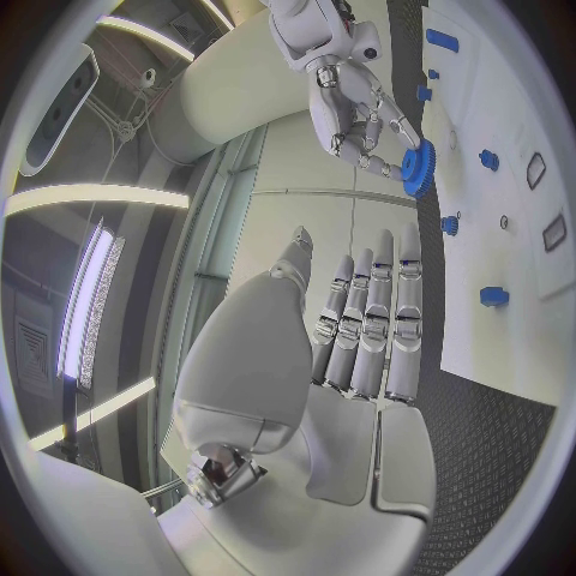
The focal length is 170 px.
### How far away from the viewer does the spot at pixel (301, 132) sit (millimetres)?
That's 1220 millimetres.

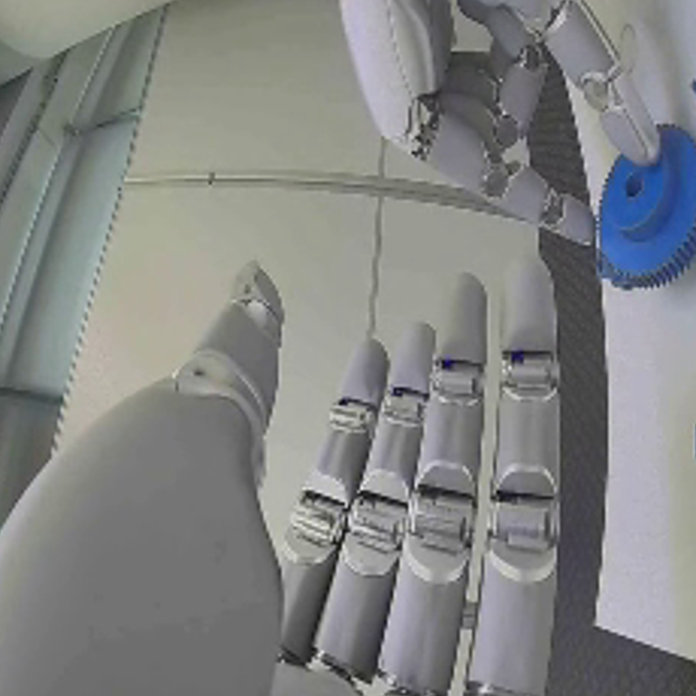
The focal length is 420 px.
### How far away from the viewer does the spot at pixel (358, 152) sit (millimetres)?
That's 1204 millimetres.

